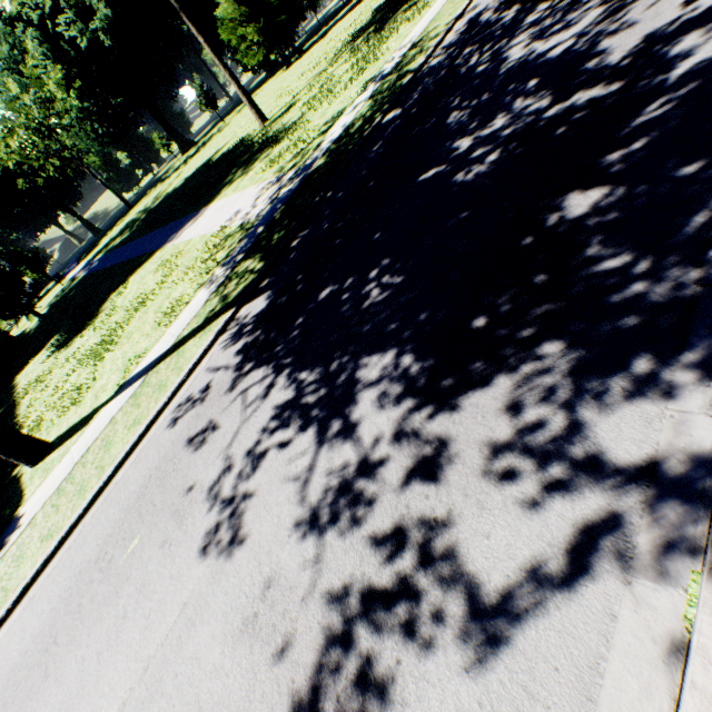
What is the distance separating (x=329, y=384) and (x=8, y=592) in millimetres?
7890

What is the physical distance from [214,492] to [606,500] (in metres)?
5.02

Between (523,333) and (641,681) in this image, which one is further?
(523,333)

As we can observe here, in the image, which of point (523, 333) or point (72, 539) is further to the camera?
point (72, 539)

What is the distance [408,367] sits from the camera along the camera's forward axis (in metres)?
4.72

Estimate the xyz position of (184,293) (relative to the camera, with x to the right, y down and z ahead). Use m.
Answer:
(-6.18, -2.26, 12.80)

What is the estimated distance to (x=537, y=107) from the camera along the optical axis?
22.0 ft

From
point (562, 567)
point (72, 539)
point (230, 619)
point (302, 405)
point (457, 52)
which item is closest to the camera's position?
point (562, 567)

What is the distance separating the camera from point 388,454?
4.12 m

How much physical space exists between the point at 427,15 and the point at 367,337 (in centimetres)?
1967

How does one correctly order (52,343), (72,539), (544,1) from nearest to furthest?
(72,539)
(544,1)
(52,343)

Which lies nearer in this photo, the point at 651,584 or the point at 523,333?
the point at 651,584

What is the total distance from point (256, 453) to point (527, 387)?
3.91m

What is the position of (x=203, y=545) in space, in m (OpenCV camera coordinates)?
(-2.12, 2.63, 4.93)

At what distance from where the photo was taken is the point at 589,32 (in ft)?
23.9

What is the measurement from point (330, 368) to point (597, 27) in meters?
8.81

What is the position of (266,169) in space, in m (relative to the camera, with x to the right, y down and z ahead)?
(-4.29, -8.93, 17.06)

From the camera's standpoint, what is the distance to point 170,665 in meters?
4.09

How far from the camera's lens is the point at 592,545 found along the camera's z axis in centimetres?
268

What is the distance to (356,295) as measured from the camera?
21.1ft

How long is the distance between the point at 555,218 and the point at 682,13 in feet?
15.8

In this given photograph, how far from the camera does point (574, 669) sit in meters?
2.37

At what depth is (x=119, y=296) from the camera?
19.6 meters
